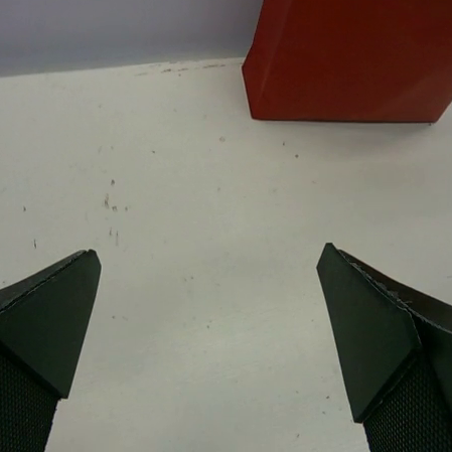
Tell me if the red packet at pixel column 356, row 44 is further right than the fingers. Yes.
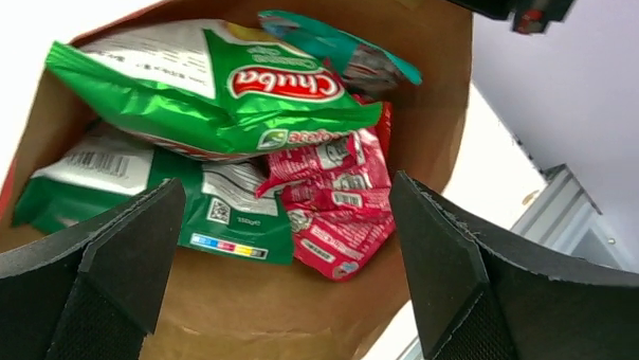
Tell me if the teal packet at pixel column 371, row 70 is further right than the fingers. Yes.
